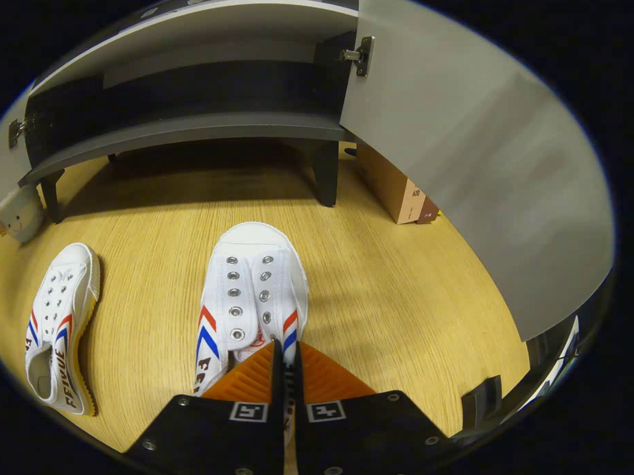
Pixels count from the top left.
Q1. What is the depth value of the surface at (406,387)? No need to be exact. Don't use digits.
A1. sixteen centimetres

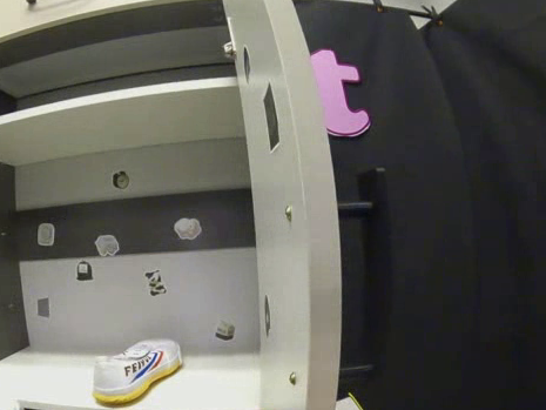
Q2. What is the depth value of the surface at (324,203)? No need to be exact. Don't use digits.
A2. eighteen centimetres

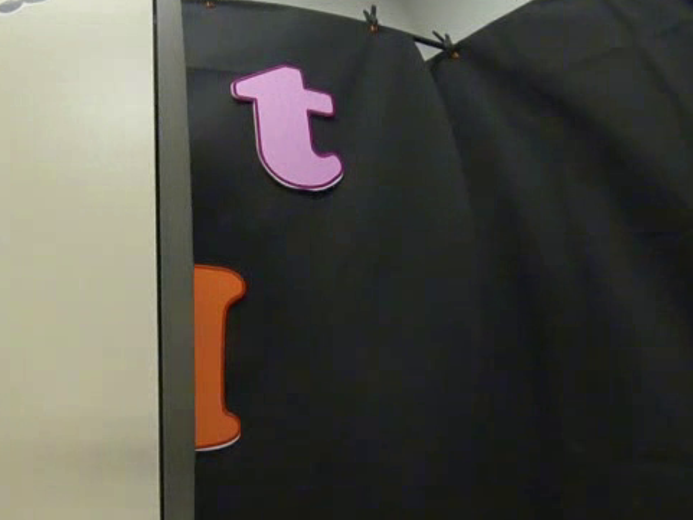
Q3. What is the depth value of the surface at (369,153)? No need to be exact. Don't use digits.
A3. ninety-four centimetres

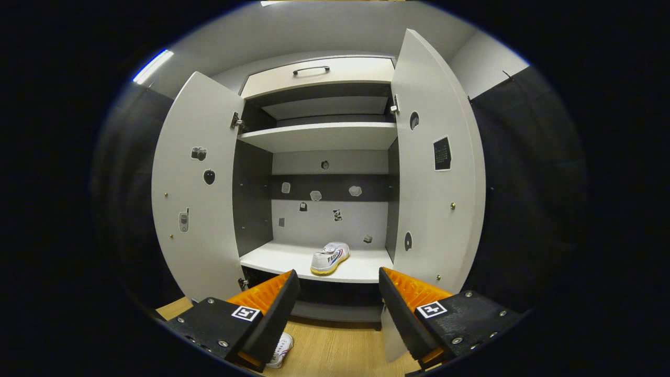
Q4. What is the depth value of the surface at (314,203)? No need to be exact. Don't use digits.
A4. seventy-eight centimetres

